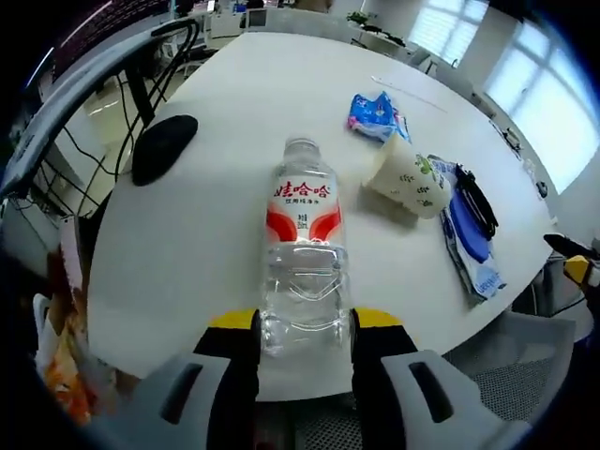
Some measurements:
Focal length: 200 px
depth reading for the spot at pixel (418,157) (cm) = 15.6
range the blue plastic pouch @ (473,253) to the paper cup @ (405,179) (cm) = 15.2
depth of the white table @ (217,244) (cm) = 14.8
depth at the blue plastic pouch @ (473,253) (cm) = 18.3
the paper cup @ (405,179) camera depth (cm) = 15.4
the spot at pixel (176,79) depth value (cm) = 163.3
